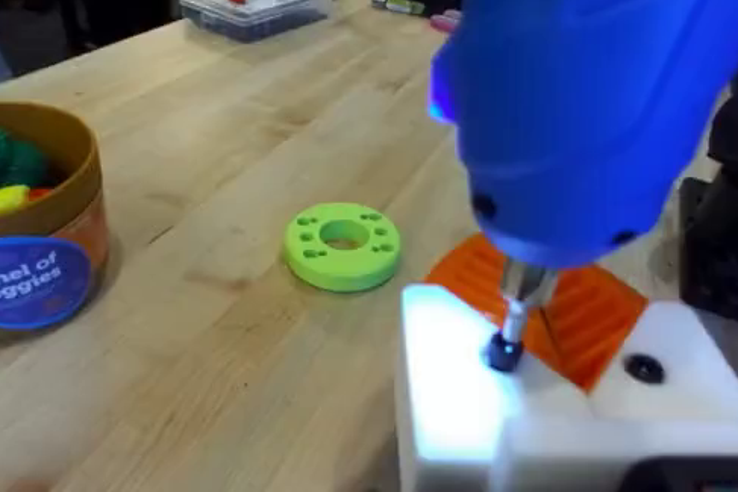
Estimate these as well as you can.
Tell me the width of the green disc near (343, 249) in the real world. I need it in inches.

3.3 inches

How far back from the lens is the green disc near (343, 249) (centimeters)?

43.0 centimeters

